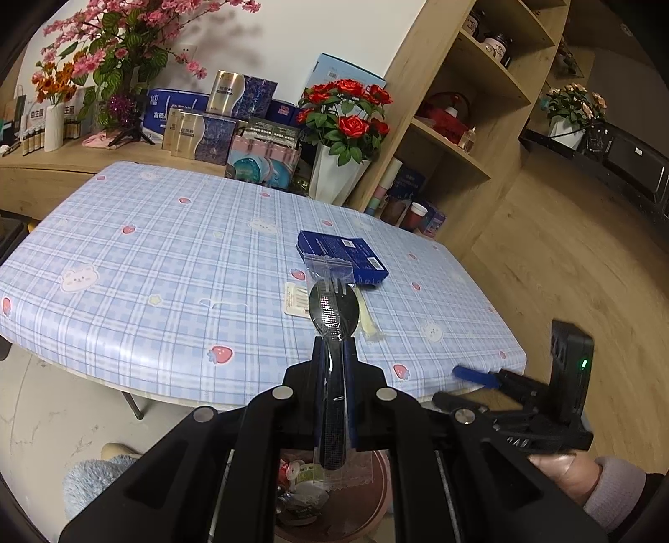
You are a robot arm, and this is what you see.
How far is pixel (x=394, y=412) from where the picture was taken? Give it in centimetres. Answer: 6.9 cm
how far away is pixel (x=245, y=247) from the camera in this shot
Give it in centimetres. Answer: 44.0 cm
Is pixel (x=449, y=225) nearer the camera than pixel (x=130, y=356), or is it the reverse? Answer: pixel (x=130, y=356)
